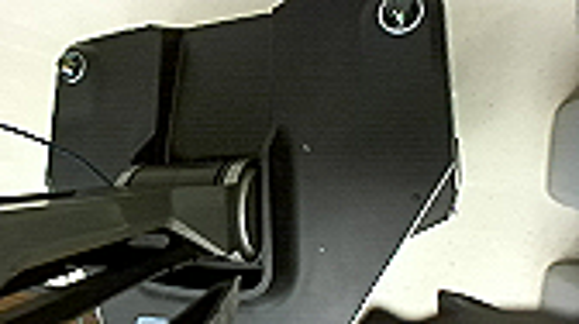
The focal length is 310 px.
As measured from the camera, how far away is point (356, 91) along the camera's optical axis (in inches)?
15.68

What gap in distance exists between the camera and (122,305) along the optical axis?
462 mm

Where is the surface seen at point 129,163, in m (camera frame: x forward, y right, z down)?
(0.487, -0.250, 0.003)

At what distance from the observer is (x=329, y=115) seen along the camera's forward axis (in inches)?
15.84

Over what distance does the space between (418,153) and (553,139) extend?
36.8cm

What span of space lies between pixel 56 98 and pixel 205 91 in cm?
27.7

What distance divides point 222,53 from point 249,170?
0.25 metres

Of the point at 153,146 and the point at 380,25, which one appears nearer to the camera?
the point at 380,25

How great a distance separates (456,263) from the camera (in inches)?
24.04

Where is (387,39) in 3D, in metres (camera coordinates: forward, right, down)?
(0.393, 0.124, -0.155)

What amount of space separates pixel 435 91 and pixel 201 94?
34.5 centimetres

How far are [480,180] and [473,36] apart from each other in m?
0.28

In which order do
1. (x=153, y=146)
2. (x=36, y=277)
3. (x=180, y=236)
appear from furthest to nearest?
(x=153, y=146) → (x=180, y=236) → (x=36, y=277)

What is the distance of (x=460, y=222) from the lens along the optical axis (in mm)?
602

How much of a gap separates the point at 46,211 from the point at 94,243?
3.8cm

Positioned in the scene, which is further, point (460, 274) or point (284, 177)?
point (460, 274)

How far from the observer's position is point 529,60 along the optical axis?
58.7cm

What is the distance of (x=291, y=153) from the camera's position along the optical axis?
40.5cm

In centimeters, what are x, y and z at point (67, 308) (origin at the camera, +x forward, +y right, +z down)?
(19.0, -13.6, 9.0)

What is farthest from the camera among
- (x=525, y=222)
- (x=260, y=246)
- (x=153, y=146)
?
(x=525, y=222)

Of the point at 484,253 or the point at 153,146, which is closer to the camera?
the point at 153,146

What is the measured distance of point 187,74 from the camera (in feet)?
1.71

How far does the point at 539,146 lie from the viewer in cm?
57.3
